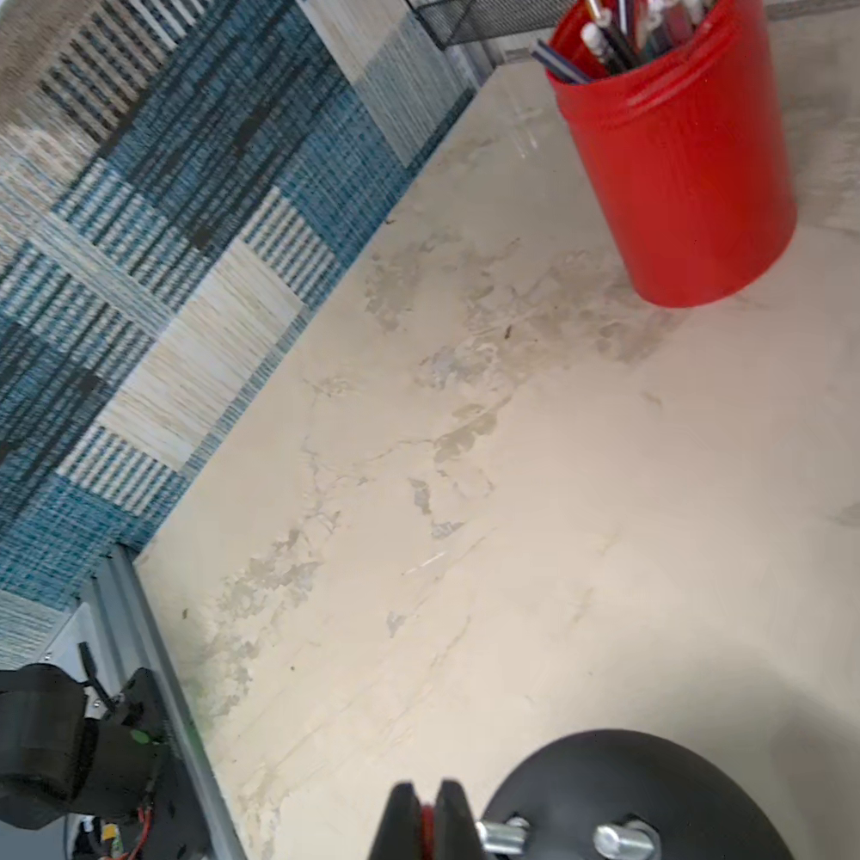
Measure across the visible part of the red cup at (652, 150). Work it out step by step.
Real size ≈ 10.5 cm
Edges: (583, 162), (781, 130)
Apparent size = √((781 - 583)² + (162 - 130)²) = 201 px
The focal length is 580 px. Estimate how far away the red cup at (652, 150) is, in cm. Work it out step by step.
Distance from the camera = focal length · real size / apparent size = 580 · 10.5 / 201 = 30.3 cm
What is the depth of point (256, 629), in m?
0.496
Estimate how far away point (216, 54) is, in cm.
59.1
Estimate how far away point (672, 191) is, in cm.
32.0
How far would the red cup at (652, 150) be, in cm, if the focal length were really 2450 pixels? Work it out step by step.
Distance from the camera = focal length · real size / apparent size = 2450 · 10.5 / 201 = 128.0 cm
